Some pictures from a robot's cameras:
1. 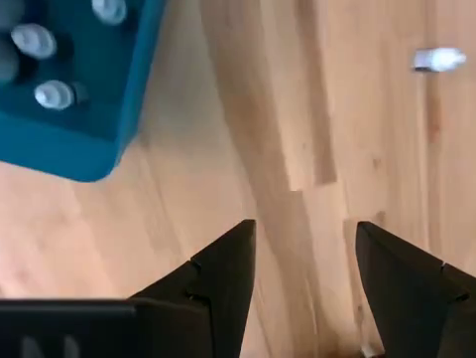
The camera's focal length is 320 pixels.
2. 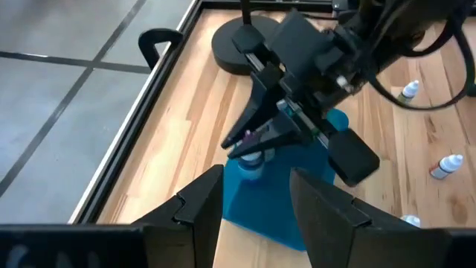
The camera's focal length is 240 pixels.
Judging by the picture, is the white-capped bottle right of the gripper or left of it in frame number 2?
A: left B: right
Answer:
B: right
